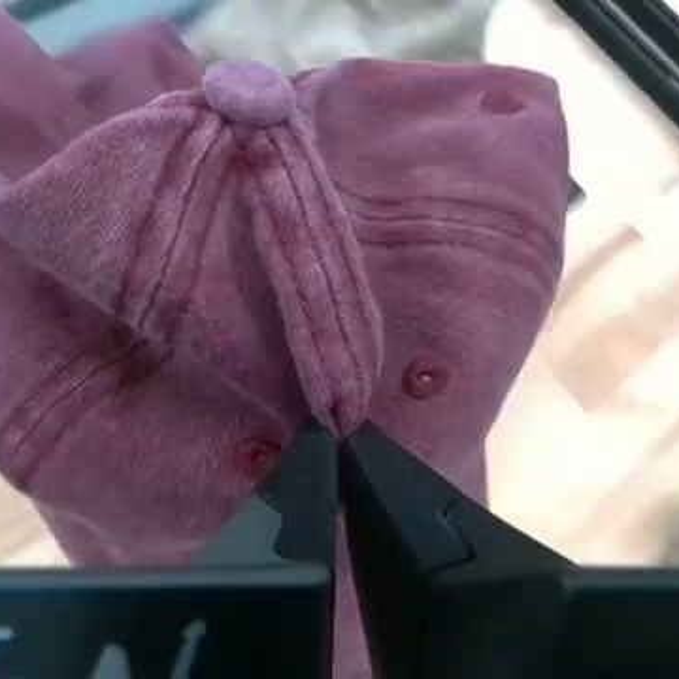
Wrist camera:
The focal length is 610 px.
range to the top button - 4 in
